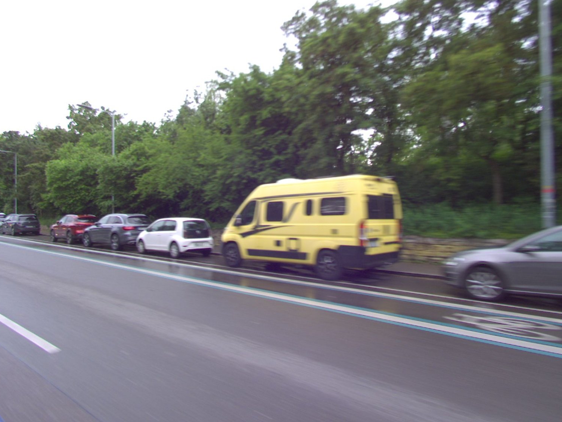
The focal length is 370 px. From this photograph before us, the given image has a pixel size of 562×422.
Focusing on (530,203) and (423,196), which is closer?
(530,203)

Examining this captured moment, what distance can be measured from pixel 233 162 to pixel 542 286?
41.4ft

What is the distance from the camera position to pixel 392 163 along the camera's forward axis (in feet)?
50.7

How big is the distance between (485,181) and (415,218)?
2402 millimetres

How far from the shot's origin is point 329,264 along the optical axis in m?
8.99

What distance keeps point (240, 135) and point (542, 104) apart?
12303mm

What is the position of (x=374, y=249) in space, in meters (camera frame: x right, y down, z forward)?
(2.17, 0.88, 8.77)

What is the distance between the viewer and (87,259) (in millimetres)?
13495

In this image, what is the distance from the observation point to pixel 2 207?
46.2 m

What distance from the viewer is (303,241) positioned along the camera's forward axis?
9418mm

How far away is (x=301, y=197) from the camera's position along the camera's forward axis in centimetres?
956

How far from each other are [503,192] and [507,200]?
0.31 meters

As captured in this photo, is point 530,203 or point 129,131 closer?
point 530,203

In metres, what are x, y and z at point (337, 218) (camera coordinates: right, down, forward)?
(1.32, 0.18, 8.78)

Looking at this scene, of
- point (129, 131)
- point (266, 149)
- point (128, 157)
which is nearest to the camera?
point (266, 149)

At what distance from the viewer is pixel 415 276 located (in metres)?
9.63

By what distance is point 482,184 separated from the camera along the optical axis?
1230cm

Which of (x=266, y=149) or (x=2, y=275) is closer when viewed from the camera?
(x=2, y=275)

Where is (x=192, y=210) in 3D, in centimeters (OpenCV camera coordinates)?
(-541, -2, 2266)

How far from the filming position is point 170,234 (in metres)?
13.8

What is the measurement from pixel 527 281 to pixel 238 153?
11601 mm

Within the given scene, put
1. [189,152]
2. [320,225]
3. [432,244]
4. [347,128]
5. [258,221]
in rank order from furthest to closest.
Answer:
1. [189,152]
2. [347,128]
3. [432,244]
4. [258,221]
5. [320,225]

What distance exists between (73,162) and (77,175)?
2.86 ft
